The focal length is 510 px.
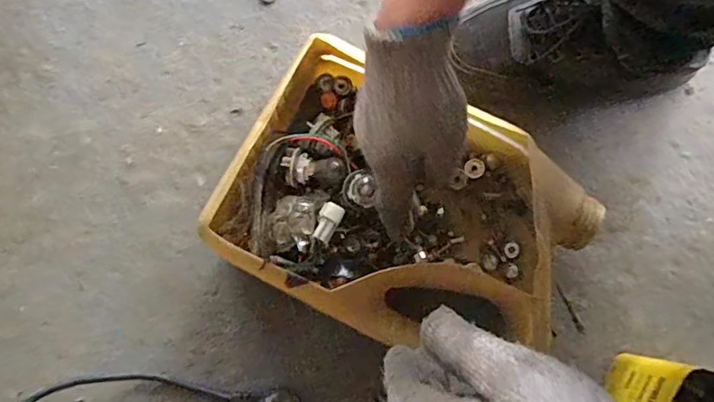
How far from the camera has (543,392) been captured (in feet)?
0.731

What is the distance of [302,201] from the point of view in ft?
1.435

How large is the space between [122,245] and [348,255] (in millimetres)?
213

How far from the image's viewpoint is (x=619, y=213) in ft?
1.621

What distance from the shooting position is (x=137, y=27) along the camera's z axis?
0.531 metres

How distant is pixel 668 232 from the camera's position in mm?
486

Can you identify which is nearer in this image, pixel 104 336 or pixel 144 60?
pixel 104 336

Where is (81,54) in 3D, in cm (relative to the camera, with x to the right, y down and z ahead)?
(-28.1, -14.9, 52.5)

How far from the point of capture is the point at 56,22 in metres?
0.533

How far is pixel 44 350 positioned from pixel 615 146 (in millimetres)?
574

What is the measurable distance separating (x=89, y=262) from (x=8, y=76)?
0.711 ft

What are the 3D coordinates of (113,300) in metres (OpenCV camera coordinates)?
(-0.224, 0.092, 0.474)

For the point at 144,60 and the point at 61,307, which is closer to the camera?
the point at 61,307

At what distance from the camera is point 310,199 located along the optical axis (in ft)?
1.452

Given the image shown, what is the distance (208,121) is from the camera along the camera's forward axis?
0.513m

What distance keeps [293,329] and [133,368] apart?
146 mm

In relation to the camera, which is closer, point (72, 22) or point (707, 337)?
point (707, 337)

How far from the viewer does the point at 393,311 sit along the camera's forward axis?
40.0 cm

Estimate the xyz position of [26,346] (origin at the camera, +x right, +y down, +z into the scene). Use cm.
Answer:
(-30.2, 13.3, 47.1)

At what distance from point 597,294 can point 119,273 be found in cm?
44.1

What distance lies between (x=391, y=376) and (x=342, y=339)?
0.175 meters
